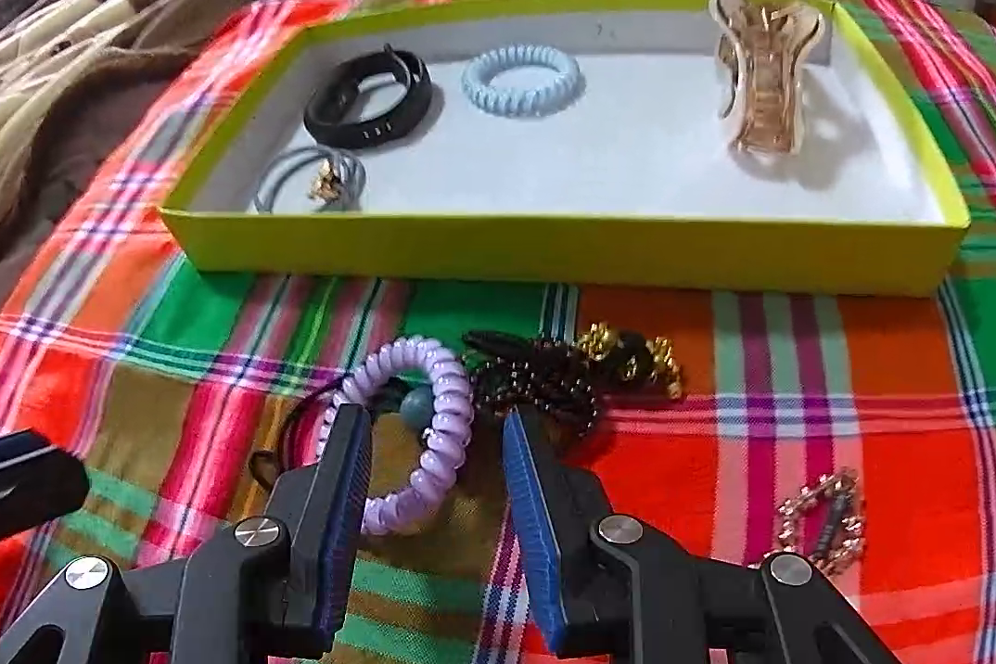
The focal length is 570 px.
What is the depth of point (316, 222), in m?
0.17
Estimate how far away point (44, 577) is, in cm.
14.4
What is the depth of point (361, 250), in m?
0.18
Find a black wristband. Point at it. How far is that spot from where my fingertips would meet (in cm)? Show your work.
Where the fingertips would meet: at (438, 437), depth ≈ 12.9 cm
Black wristband: at (331, 102), depth ≈ 25.4 cm
Ahead = object depth − fingertip depth = 25.4 − 12.9 = 12.5 cm
Right of the fingertips ≈ -4.8 cm
Down from the fingertips ≈ -11.9 cm
Straight-line distance = √(ahead² + right² + down²) = √(12.5² + (-4.8)² + (-11.9)²) = 17.9 cm
